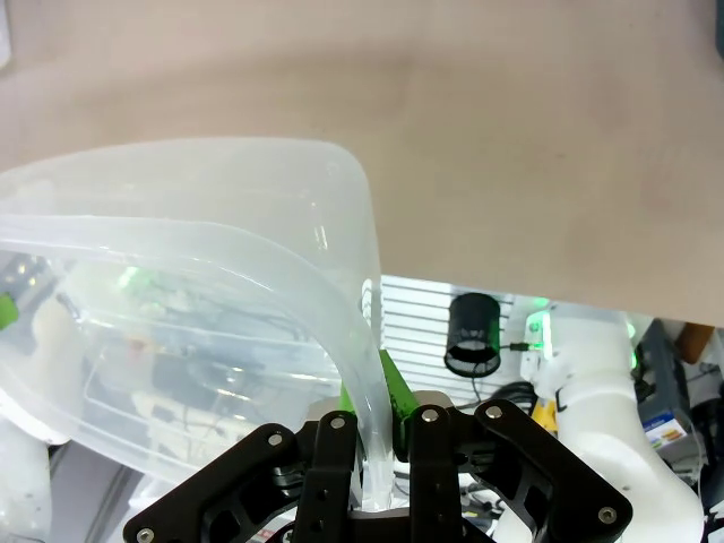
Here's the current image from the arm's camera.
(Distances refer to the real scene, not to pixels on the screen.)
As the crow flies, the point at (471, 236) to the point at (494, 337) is 24.0 cm.
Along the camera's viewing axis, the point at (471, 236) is 36.6 cm out.
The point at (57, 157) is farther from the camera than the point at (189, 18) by 12.9 cm.
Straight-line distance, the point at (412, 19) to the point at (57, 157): 45.2 cm.
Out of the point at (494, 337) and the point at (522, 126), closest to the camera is the point at (522, 126).
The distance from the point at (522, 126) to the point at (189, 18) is 28.8 cm.
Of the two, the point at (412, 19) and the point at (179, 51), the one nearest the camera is the point at (412, 19).
